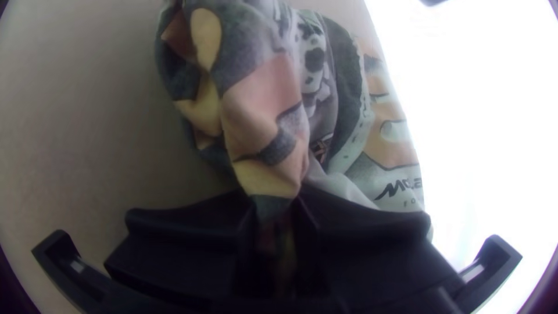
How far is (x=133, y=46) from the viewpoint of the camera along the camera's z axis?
0.061 m

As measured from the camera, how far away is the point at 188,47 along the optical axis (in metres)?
0.061

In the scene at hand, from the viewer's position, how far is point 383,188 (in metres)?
0.095

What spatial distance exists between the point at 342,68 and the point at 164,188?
0.111m

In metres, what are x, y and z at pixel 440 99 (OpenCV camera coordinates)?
(0.414, -0.087, 0.384)

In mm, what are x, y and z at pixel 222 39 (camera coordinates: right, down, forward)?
(-19, -30, 58)

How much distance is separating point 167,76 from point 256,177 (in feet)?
0.160

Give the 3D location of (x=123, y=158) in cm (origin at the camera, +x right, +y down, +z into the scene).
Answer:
(-6.0, 1.0, 5.9)

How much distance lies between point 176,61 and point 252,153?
43mm

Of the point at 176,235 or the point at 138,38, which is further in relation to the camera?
the point at 138,38

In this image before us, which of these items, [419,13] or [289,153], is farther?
[419,13]

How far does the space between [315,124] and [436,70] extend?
50.5 centimetres

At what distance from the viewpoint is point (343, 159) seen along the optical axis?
3.99 inches

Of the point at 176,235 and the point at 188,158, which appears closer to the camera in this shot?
the point at 176,235

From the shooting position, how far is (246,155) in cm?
6.8

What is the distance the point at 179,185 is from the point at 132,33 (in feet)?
0.228

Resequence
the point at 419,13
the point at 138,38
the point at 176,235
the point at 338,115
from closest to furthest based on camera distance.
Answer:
1. the point at 176,235
2. the point at 138,38
3. the point at 338,115
4. the point at 419,13

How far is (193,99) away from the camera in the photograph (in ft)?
0.214

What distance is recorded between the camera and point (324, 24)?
107 millimetres

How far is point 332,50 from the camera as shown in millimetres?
110

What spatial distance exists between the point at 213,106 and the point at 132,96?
0.119 ft

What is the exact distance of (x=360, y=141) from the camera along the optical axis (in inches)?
4.04

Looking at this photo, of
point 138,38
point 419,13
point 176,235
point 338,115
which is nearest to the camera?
point 176,235
